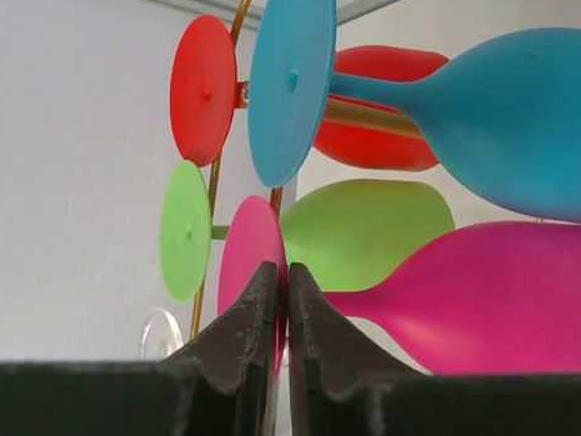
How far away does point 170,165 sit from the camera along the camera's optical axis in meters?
0.741

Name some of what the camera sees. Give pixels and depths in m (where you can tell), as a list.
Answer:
- pink wine glass (522, 302)
- blue glass (534, 121)
- rack (245, 3): 0.229 m

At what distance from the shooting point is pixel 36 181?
0.649 m

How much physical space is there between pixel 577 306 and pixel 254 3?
27.61 inches

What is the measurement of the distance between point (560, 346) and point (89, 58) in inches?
26.60

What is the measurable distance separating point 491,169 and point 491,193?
13 mm

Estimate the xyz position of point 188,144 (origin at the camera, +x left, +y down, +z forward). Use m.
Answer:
(0.055, -0.039, 0.260)

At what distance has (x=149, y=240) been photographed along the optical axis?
0.735m

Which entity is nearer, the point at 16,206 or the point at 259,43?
the point at 259,43

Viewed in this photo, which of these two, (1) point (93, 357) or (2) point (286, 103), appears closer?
(2) point (286, 103)

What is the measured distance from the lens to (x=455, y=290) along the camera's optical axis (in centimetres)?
18.3

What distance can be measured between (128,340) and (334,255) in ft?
1.805

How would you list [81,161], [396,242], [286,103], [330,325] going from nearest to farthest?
[330,325]
[286,103]
[396,242]
[81,161]

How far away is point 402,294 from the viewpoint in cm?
18.6

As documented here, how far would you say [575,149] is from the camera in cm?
16.9

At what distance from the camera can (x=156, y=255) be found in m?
0.744

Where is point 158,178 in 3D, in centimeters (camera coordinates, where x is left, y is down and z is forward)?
(20.0, -6.0, 73.4)

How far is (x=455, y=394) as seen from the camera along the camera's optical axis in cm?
3.3
